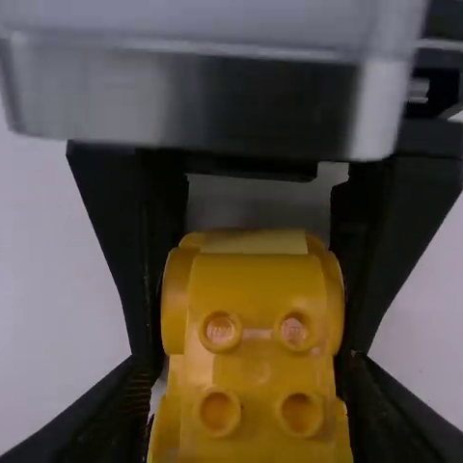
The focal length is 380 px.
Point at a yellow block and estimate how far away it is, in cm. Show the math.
Position in the image: (253, 299)
Edge pixels: (164, 346), (339, 346)
Size in pixels = 339 - 164 = 175 px
Real size ~ 4.5 cm
Depth = focal length * real size / size in pixels = 380 * 4.5 / 175 = 9.8 cm
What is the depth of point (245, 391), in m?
0.082
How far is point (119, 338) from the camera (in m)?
0.140
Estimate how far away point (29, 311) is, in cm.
14.3
